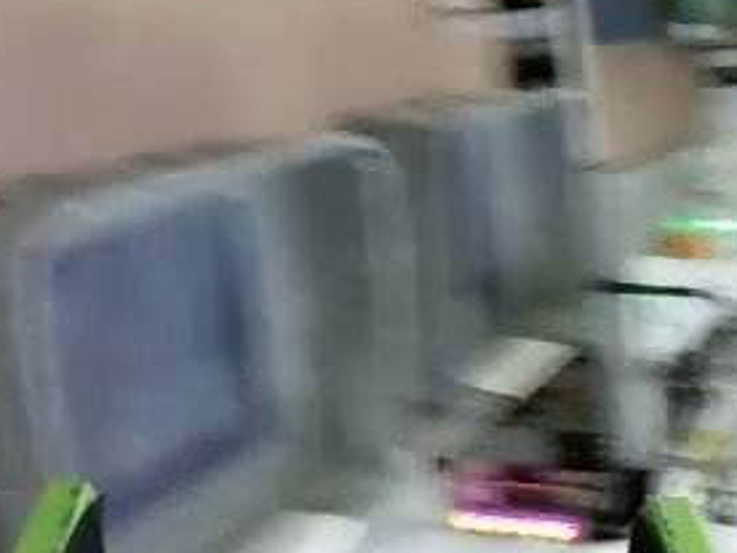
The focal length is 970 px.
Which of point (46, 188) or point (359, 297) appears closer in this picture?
point (46, 188)

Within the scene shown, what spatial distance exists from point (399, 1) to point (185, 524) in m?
0.490

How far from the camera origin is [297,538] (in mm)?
544

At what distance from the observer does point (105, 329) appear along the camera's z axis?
50.7 centimetres

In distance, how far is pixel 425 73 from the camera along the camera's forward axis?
0.851 m

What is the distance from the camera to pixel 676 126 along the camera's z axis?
7.541 ft

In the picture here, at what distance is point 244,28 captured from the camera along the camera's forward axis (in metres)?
0.630

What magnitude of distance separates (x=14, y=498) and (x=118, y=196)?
13.3cm

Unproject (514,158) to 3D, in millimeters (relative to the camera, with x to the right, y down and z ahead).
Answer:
(141, -113, 925)

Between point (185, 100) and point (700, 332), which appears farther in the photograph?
point (700, 332)

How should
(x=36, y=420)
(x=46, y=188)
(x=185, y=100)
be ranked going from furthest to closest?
(x=185, y=100) > (x=46, y=188) > (x=36, y=420)

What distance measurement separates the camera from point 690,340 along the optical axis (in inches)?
81.99

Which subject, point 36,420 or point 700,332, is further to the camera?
point 700,332

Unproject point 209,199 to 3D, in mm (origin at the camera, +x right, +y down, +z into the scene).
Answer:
(-96, -47, 582)

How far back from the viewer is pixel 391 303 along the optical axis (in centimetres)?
59.5

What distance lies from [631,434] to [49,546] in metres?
2.130

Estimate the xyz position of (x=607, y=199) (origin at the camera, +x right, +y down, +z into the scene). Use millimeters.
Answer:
(494, -159, 1957)

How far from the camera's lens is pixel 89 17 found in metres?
0.511

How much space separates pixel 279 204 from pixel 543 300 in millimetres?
425

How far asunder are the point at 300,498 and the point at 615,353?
158.4cm

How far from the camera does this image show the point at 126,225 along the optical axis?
0.525m

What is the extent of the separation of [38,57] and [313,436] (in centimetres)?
30.1

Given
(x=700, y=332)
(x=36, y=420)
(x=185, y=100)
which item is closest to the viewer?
(x=36, y=420)
